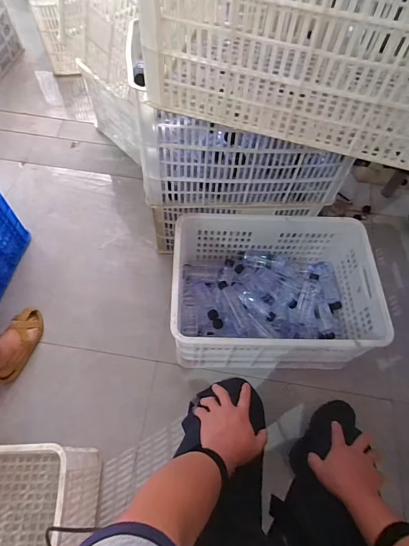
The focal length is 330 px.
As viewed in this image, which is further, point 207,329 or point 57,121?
point 57,121

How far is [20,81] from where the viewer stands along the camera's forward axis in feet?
6.336

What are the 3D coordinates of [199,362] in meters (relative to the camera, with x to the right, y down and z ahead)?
(-0.018, 0.303, 1.129)

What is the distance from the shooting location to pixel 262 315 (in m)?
1.143

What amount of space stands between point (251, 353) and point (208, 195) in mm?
489

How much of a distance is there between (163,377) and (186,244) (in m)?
0.456

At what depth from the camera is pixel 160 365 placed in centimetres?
113.0

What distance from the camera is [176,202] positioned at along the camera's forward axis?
1011 mm

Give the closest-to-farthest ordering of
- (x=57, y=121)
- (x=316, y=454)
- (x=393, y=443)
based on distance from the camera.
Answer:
1. (x=316, y=454)
2. (x=393, y=443)
3. (x=57, y=121)

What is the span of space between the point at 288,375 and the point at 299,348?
0.245 metres

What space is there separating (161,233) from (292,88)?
763 millimetres

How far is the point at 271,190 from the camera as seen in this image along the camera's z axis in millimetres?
979

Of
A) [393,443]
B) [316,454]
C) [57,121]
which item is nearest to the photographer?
[316,454]

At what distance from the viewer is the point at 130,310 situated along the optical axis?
1213mm

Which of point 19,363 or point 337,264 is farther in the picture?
point 337,264

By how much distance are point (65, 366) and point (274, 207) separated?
0.869 metres

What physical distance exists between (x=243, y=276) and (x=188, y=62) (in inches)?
29.12

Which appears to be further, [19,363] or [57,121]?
[57,121]

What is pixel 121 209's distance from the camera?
1522 millimetres

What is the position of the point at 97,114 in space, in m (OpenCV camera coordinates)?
(-0.500, -0.740, 1.564)

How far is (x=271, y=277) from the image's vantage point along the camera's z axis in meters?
1.173

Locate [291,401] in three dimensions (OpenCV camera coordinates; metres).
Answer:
(0.297, 0.438, 1.141)

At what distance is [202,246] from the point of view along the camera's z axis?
1.202 meters
